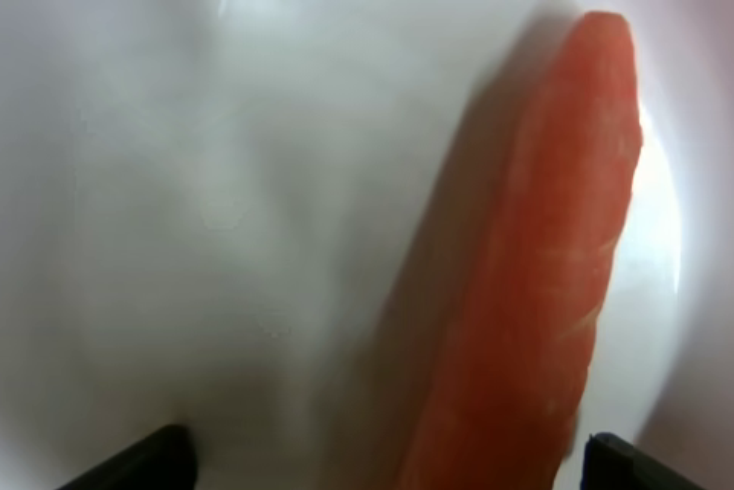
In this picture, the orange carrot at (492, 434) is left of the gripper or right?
right

